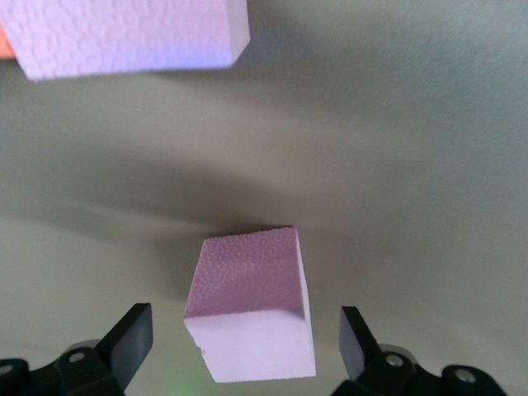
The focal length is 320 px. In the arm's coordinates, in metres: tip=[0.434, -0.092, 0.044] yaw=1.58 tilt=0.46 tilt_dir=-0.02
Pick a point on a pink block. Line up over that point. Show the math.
Pink block: at (246, 319)
Going straight down, the gripper lands at: (246, 322)
Offset right in the picture ~ 0.001 m
Offset up in the picture ~ 0.012 m
Picture right, in the arm's axes = (cos(yaw), sin(yaw)) = (cos(1.58), sin(1.58)) = (-0.009, 1.000)
Picture up, in the arm's axes = (-sin(yaw), cos(yaw)) = (-1.000, -0.009)
Move = offset right * picture right + offset up * picture up = 0.001 * (-0.009, 1.000) + 0.012 * (-1.000, -0.009) = (-0.012, 0.001) m
Goal = tip + move = (0.434, -0.092) + (-0.012, 0.001) = (0.422, -0.091) m
Length of the move = sqrt((-0.012)**2 + 0.001**2) = 0.012 m
Lined up to begin with (within 0.02 m)? 0.012 < 0.02, so yes
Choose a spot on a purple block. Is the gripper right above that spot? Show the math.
Purple block: at (59, 37)
Going straight down, the gripper lands at: (246, 322)
Offset right in the picture ~ -0.041 m
Offset up in the picture ~ 0.133 m
Picture right, in the arm's axes = (cos(yaw), sin(yaw)) = (cos(1.58), sin(1.58)) = (-0.009, 1.000)
Picture up, in the arm's axes = (-sin(yaw), cos(yaw)) = (-1.000, -0.009)
Move = offset right * picture right + offset up * picture up = -0.041 * (-0.009, 1.000) + 0.133 * (-1.000, -0.009) = (-0.133, -0.042) m
Goal = tip + move = (0.434, -0.092) + (-0.133, -0.042) = (0.301, -0.134) m
Length of the move = sqrt((-0.133)**2 + (-0.042)**2) = 0.139 m
Lined up (within 0.02 m)? 0.139 >= 0.02, so no
